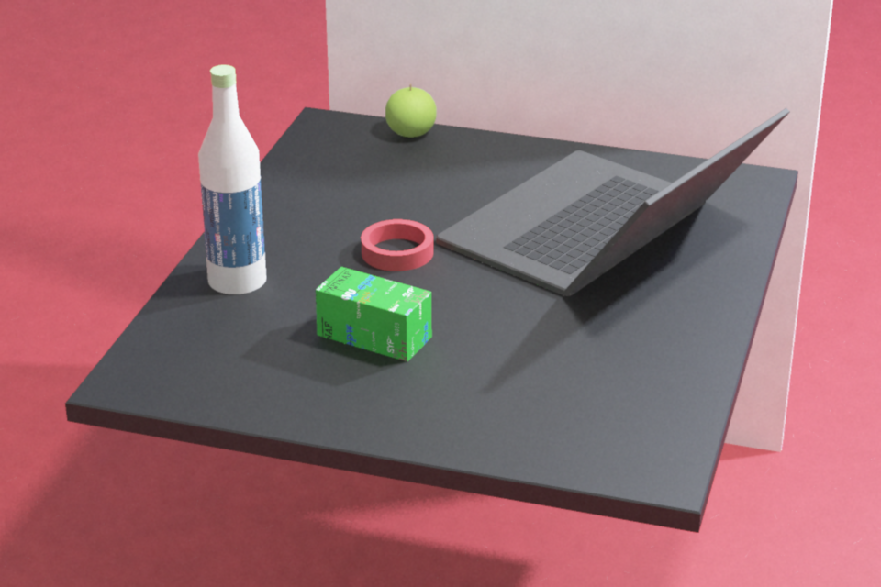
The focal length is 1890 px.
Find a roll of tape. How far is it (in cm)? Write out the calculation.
Location: (396, 257)
Opposite edges: (362, 245), (432, 245)
Span in pixels = 432 − 362 = 70 px
Actual span ≈ 9.4 cm
Distance from the camera = focal length × actual span ÷ span in pixels = 1890 × 9.4 ÷ 70 = 253.8 cm
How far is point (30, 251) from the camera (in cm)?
375.7
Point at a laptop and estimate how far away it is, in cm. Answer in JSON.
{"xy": [585, 215], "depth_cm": 261.0}
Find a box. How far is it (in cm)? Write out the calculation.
Location: (373, 314)
Opposite edges: (316, 298), (430, 329)
Span in pixels = √((430 − 316)² + (329 − 298)²) = 118 px
Actual span ≈ 14.7 cm
Distance from the camera = focal length × actual span ÷ span in pixels = 1890 × 14.7 ÷ 118 = 235.4 cm
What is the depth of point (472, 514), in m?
3.039
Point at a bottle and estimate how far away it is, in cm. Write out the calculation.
Location: (230, 194)
Opposite edges: (200, 181), (259, 177)
Span in pixels = √((259 − 200)² + (181 − 177)²) = 59 px
Actual span ≈ 7.5 cm
Distance from the camera = focal length × actual span ÷ span in pixels = 1890 × 7.5 ÷ 59 = 240.3 cm
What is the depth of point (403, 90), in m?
2.820
